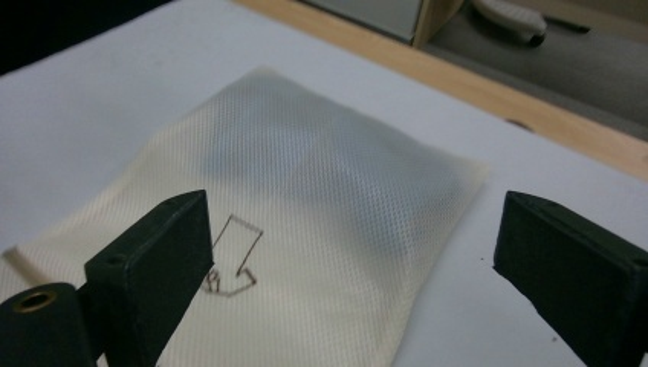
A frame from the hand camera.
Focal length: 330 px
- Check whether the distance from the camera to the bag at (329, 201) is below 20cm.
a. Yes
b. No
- b. No
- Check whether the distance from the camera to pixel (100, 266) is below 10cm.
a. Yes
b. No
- a. Yes
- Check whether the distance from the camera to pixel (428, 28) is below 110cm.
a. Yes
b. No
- b. No
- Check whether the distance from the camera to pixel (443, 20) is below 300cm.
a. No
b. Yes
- b. Yes
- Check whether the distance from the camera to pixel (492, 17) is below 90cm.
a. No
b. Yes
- a. No
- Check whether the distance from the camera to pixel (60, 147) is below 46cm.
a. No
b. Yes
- b. Yes
